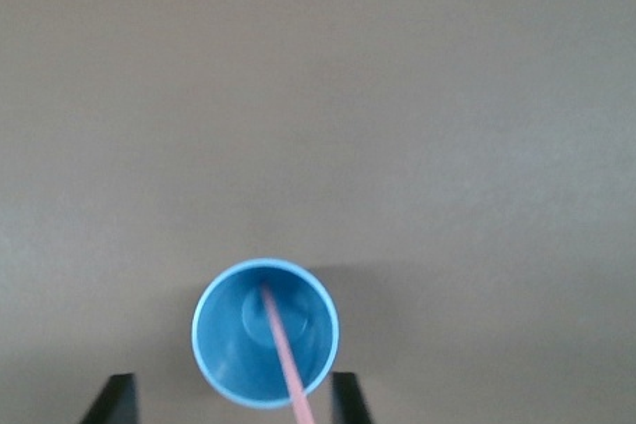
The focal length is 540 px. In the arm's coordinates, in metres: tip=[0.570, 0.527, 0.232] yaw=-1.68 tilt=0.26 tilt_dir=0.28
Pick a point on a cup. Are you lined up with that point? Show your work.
Cup: at (237, 345)
Where the gripper would land: (277, 330)
Error right in the picture ≈ -0.027 m
Error up in the picture ≈ -0.011 m
Picture right, in the arm's axes = (cos(yaw), sin(yaw)) = (cos(-1.68), sin(-1.68)) = (-0.109, -0.994)
Picture up, in the arm's axes = (-sin(yaw), cos(yaw)) = (0.994, -0.109)
Move = error right * picture right + error up * picture up = -0.027 * (-0.109, -0.994) + (-0.011) * (0.994, -0.109) = (-0.008, 0.028) m
Target = tip + move = (0.570, 0.527) + (-0.008, 0.028) = (0.562, 0.555) m
Length of the move = sqrt((-0.008)^2 + 0.028^2) = 0.029 m
Lined up (within 0.02 m)? 0.029 >= 0.02, so no
